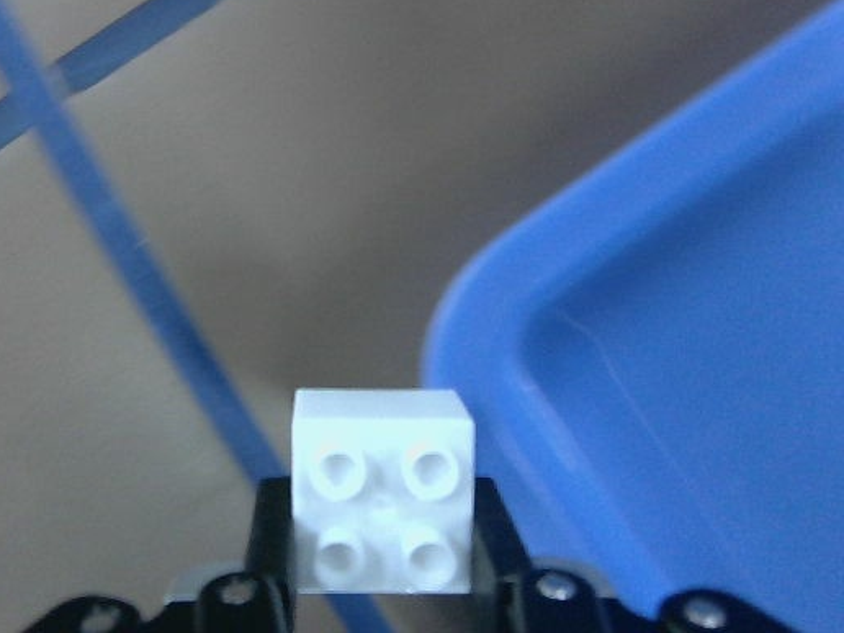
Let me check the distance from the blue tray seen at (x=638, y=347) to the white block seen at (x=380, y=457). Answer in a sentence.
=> Measured in 3D, the distance from the blue tray seen at (x=638, y=347) to the white block seen at (x=380, y=457) is 9.1 cm.
